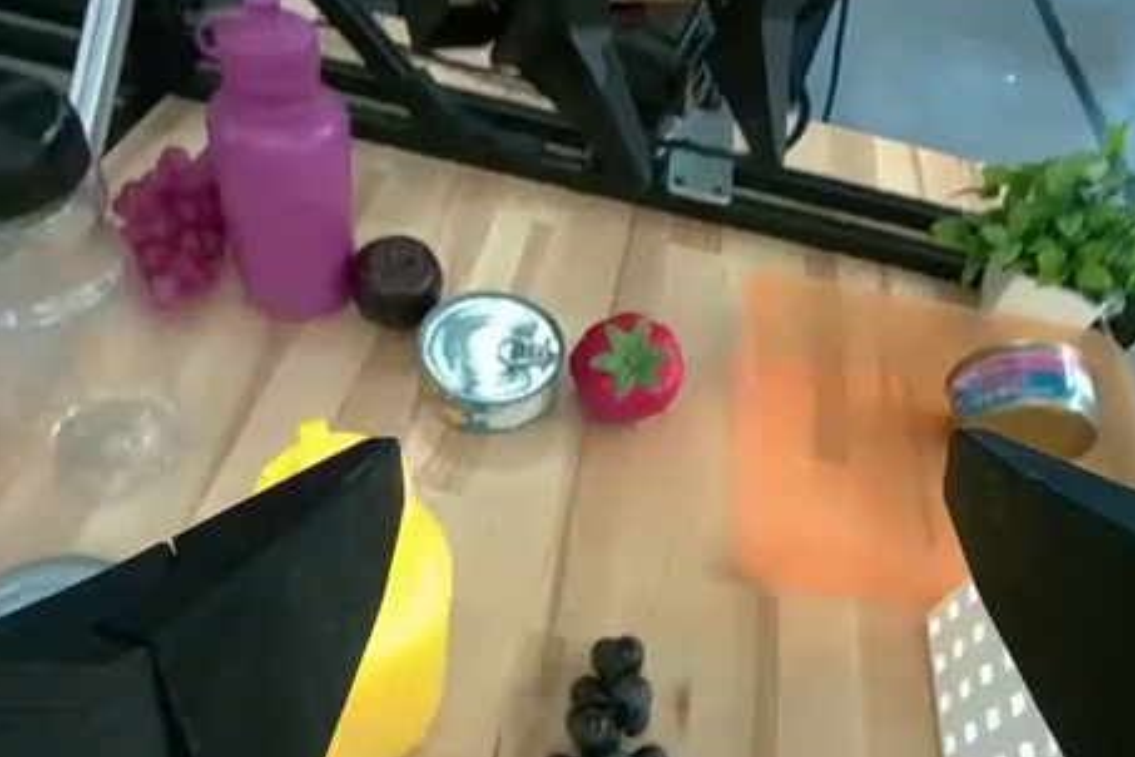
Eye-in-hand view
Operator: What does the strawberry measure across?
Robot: 6.3 cm
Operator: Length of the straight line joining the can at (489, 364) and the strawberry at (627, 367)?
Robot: 8.0 cm
